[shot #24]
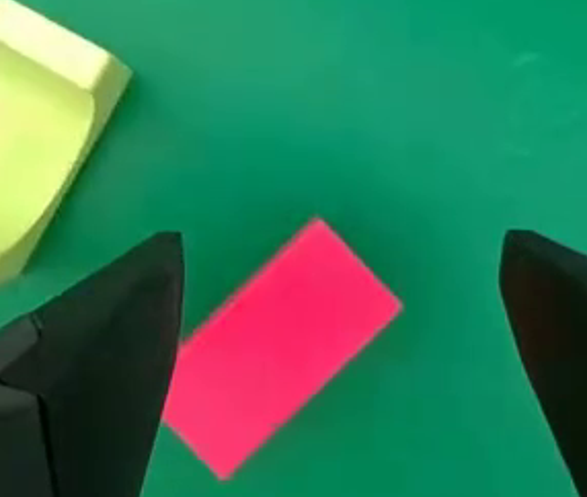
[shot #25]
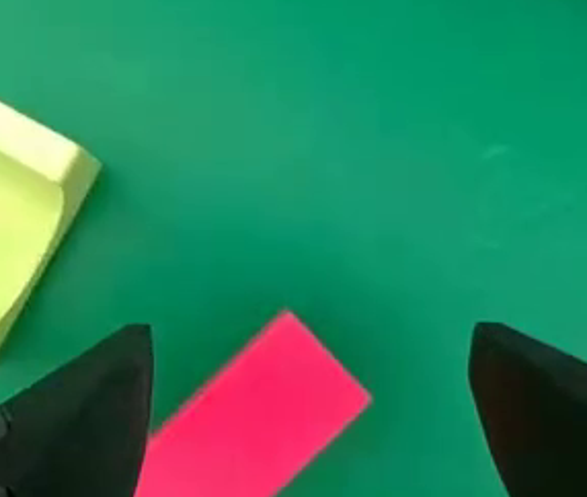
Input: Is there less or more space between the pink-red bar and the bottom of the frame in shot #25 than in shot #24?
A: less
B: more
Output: A: less
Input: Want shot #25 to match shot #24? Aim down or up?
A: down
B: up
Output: A: down
